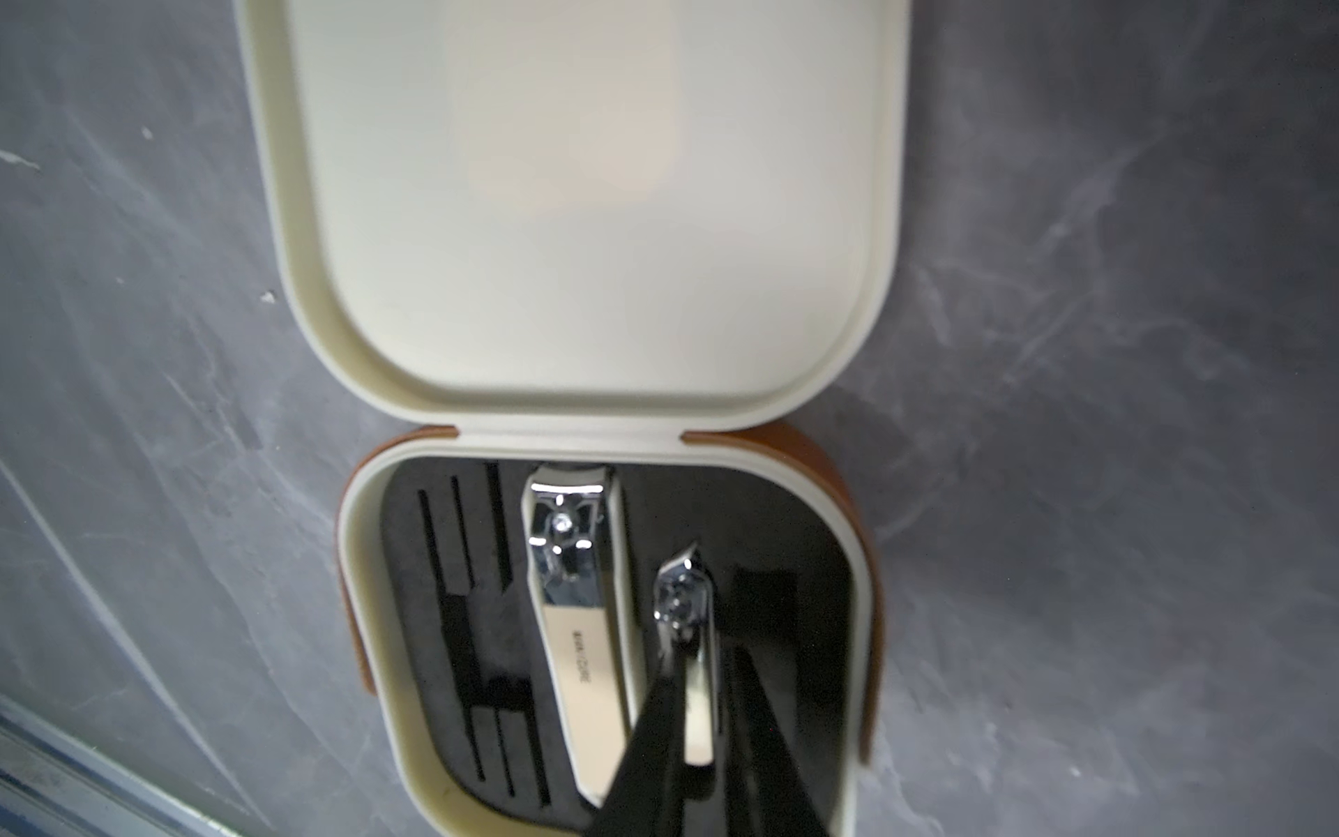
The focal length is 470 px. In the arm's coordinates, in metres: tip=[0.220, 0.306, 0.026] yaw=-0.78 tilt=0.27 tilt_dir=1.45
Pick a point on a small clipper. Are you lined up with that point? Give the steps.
Small clipper: pixel (685, 602)
Going straight down, the gripper lands at: (682, 679)
Error right in the picture ≈ 0.001 m
Error up in the picture ≈ 0.016 m
Picture right, in the arm's axes = (cos(yaw), sin(yaw)) = (cos(-0.78), sin(-0.78)) = (0.711, -0.703)
Picture up, in the arm's axes = (-sin(yaw), cos(yaw)) = (0.703, 0.711)
Move = error right × picture right + error up × picture up = 0.001 × (0.711, -0.703) + 0.016 × (0.703, 0.711) = (0.012, 0.011) m
Target = tip + move = (0.220, 0.306) + (0.012, 0.011) = (0.232, 0.317) m
Distance to move = √(0.012² + 0.011²) = 0.016 m
Lined up (within 0.02 m)? 0.016 < 0.02, so yes
